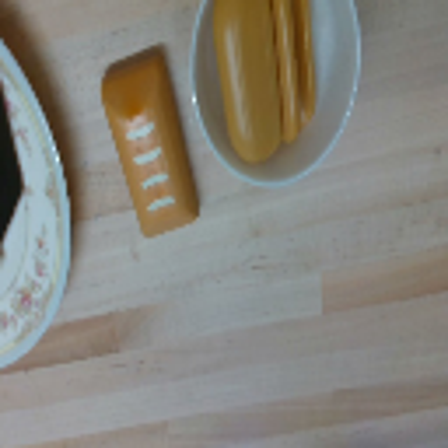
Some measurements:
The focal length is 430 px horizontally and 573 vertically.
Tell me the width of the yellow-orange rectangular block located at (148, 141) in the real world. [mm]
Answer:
45 millimeters
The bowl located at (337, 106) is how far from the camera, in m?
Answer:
0.306 meters
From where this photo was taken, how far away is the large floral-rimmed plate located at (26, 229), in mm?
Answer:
346 millimeters
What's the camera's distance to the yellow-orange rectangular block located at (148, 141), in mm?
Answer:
315 millimeters
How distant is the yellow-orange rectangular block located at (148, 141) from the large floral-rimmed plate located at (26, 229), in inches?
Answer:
4.6 inches
